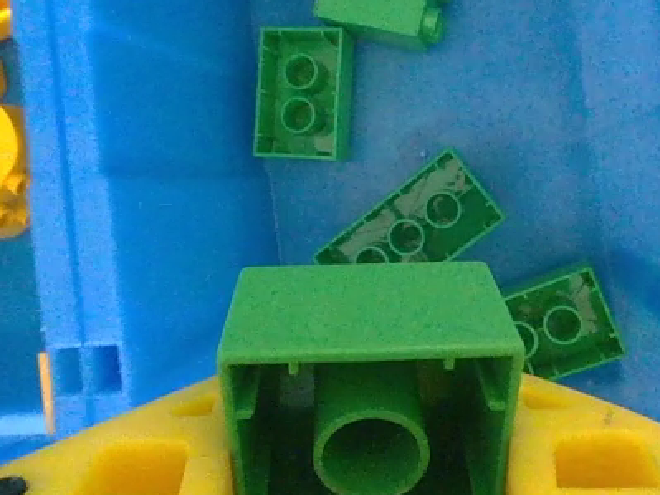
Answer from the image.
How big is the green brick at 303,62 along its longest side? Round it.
The length of the green brick at 303,62 is about 5 centimeters.

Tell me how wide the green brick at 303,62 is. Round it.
The real width of the green brick at 303,62 is roughly 3 centimeters.

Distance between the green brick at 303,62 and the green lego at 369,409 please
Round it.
A string stretched from the green brick at 303,62 to the green lego at 369,409 would measure 19 centimeters.

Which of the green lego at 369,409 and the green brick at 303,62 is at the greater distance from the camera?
Of the green lego at 369,409 and the green brick at 303,62, the more remote from the camera is the green brick.

